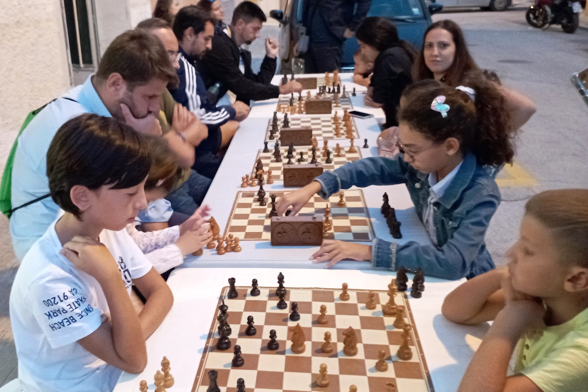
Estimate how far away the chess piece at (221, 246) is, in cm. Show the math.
Edge pixels: (219, 235), (223, 254)
Physical size ≈ 8.0 cm
Size in the image = √((223 - 219)² + (254 - 235)²) = 19 px
Focal length ≈ 500 px
Depth = focal length · physical size / size in the image = 500 · 8.0 / 19 = 210.5 cm
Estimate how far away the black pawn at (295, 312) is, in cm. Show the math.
Edge pixels: (294, 301), (294, 321)
Physical size ≈ 6.4 cm
Size in the image = 321 - 301 = 20 px
Depth = focal length · physical size / size in the image = 500 · 6.4 / 20 = 160.0 cm
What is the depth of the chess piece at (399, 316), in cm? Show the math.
Edge pixels: (403, 305), (398, 328)
Physical size ≈ 7.5 cm
Size in the image = √((403 - 398)² + (328 - 305)²) = 24 px
Depth = focal length · physical size / size in the image = 500 · 7.5 / 24 = 156.2 cm
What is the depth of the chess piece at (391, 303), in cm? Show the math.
Edge pixels: (391, 279), (391, 315)
Physical size ≈ 12.0 cm
Size in the image = 315 - 279 = 36 px
Depth = focal length · physical size / size in the image = 500 · 12.0 / 36 = 166.7 cm
